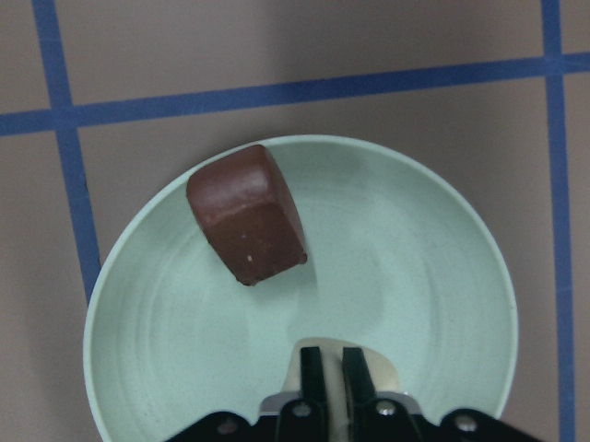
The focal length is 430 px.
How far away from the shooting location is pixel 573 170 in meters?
0.223

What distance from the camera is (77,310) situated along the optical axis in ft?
0.675

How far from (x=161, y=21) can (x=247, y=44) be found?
4.0cm

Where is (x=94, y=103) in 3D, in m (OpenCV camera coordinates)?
(-0.093, -0.055, 0.196)

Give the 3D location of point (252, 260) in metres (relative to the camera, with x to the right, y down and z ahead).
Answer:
(-0.018, 0.015, 0.172)

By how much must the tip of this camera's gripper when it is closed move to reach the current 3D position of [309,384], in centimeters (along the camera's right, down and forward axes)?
(-0.9, -0.8, -3.0)

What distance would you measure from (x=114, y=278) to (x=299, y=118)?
11.1 centimetres

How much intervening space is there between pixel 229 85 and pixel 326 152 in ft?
0.188

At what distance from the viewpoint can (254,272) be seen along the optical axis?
7.00 inches

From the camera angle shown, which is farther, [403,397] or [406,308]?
[406,308]

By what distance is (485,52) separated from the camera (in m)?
0.211

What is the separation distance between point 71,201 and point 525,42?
0.234 m

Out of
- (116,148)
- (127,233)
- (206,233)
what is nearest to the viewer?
(206,233)

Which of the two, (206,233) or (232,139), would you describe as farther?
(232,139)

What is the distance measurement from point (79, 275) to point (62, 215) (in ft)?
0.097

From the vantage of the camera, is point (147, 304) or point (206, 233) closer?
point (206, 233)

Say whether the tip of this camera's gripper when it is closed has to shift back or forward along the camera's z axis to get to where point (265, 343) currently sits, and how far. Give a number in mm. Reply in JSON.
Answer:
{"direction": "forward", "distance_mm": 54}

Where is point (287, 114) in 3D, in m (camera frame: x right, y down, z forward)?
(-0.005, -0.052, 0.205)

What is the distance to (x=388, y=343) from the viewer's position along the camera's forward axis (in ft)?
0.724

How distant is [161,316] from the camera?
0.205 metres

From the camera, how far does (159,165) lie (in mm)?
202

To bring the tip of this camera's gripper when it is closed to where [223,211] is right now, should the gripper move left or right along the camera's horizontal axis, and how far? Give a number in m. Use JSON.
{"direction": "left", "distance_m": 0.039}

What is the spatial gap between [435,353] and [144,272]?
0.495 feet

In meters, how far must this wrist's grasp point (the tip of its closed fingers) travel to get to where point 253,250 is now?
0.056

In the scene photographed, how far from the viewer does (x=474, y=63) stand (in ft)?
0.694

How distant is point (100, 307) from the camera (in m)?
0.182

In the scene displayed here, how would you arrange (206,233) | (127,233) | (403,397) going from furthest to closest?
(127,233), (206,233), (403,397)
